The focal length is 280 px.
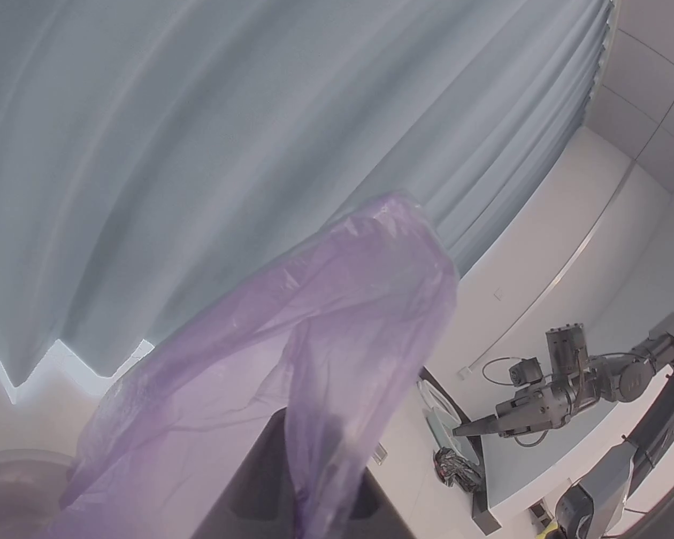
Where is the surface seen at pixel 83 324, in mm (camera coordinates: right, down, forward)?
(-404, 92, 329)

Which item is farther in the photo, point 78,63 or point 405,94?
point 405,94

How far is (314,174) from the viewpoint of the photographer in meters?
0.46

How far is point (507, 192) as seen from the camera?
4.650ft

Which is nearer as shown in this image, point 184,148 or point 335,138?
point 184,148

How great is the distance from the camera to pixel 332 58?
290 mm

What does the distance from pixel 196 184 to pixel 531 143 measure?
1537 millimetres

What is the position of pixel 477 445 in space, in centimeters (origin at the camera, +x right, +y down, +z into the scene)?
(101.9, 121.4, 166.5)

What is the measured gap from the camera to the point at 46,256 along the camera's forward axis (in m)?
0.20

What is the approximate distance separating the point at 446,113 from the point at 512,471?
1722 millimetres

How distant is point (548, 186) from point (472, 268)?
36.65 inches

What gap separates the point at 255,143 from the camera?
307 mm

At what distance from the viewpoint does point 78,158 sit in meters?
0.17

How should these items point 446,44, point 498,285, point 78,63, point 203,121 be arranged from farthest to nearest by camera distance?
point 498,285 > point 446,44 > point 203,121 > point 78,63

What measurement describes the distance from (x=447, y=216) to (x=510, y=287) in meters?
1.41

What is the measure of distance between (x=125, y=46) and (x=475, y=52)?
58.8cm

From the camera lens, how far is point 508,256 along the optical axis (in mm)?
2065

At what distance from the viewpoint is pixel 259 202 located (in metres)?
0.45

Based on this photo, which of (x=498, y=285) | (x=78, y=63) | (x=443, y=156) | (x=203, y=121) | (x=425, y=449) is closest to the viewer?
(x=78, y=63)

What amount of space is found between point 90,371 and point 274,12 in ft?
2.09

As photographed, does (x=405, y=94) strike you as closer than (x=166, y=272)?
No

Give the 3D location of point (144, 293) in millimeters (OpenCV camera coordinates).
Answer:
(-273, 36, 338)

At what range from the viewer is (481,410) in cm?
199.7
